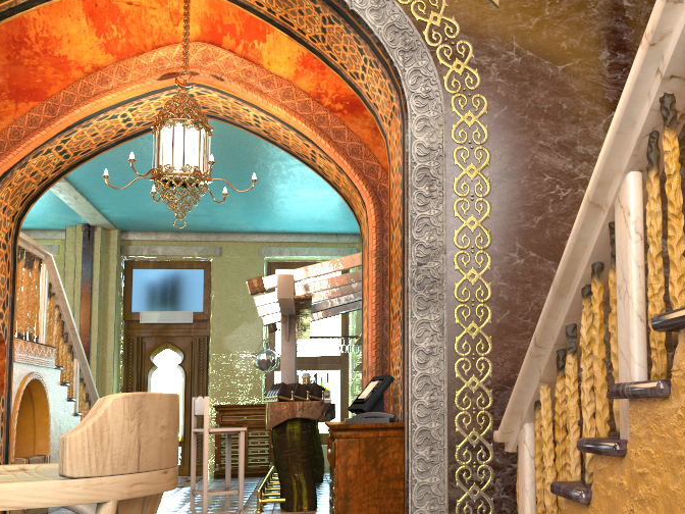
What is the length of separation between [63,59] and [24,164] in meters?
1.07

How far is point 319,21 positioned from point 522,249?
2174mm

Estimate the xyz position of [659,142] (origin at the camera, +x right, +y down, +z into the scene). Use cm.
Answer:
(104, -39, 281)

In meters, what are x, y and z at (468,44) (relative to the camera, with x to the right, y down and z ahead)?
(0.80, -1.39, 5.77)

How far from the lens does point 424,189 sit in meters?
5.49

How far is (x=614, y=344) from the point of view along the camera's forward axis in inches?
119

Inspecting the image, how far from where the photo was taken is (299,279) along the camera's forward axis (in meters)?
9.94

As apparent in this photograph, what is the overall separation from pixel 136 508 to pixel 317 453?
12.2 metres

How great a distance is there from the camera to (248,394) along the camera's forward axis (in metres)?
16.1

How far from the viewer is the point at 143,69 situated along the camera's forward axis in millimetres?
8864

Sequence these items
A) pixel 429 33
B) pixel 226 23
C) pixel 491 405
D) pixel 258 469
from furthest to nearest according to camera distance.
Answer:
pixel 258 469 → pixel 226 23 → pixel 429 33 → pixel 491 405

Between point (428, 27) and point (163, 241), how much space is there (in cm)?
1150

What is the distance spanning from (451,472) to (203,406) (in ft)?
18.2

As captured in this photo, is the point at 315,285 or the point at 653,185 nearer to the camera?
the point at 653,185

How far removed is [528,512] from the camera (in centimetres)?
416

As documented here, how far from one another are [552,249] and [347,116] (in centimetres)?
392

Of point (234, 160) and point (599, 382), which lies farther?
point (234, 160)

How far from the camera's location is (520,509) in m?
4.27

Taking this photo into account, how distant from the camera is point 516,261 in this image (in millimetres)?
5541

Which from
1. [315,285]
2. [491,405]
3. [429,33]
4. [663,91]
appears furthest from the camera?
[315,285]

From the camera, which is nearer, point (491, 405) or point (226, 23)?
point (491, 405)

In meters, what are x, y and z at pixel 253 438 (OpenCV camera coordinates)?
(-1.51, 3.19, 15.50)

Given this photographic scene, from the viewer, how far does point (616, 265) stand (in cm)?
300
